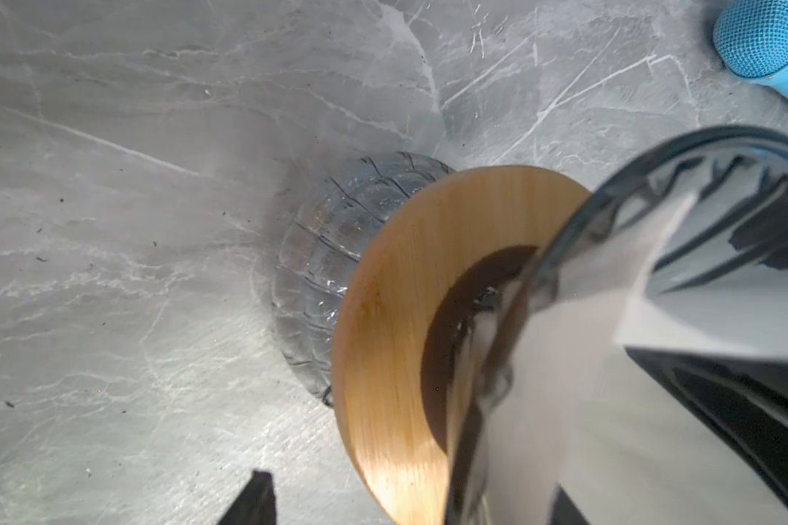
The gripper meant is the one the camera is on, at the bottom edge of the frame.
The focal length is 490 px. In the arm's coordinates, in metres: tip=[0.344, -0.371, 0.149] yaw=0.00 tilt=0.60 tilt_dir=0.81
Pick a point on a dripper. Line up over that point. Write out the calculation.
Dripper: pixel (395, 336)
Where the gripper would land: (347, 436)
Error right in the picture ≈ 0.012 m
Error up in the picture ≈ 0.022 m
Picture right, in the arm's axes = (cos(yaw), sin(yaw)) = (cos(0.00), sin(0.00)) = (1.000, 0.000)
Picture up, in the arm's axes = (-sin(yaw), cos(yaw)) = (0.000, 1.000)
Move = error right * picture right + error up * picture up = 0.012 * (1.000, 0.000) + 0.022 * (0.000, 1.000) = (0.012, 0.022) m
Goal = tip + move = (0.344, -0.371) + (0.012, 0.022) = (0.356, -0.349) m
Distance to move = sqrt(0.012^2 + 0.022^2) = 0.025 m
Lined up before the move (within 0.02 m)? 0.025 >= 0.02, so no
